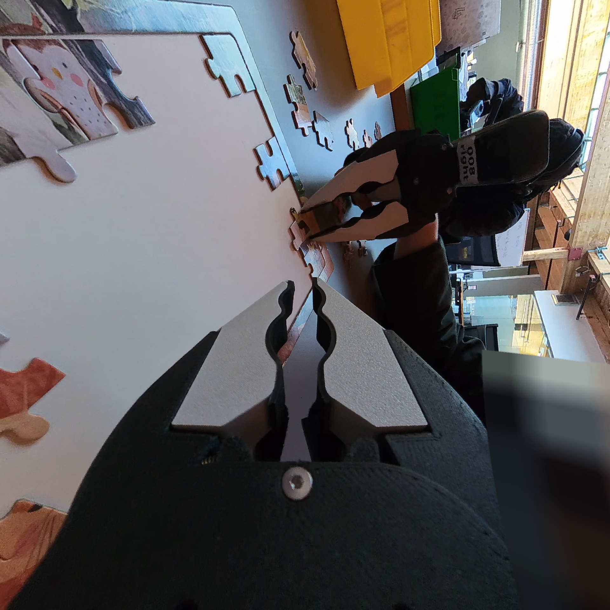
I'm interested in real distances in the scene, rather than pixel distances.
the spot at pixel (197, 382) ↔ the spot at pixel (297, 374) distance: 15.6 cm.
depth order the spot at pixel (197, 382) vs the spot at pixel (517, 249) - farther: The spot at pixel (517, 249).
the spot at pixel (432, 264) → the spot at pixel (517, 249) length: 421.9 cm.
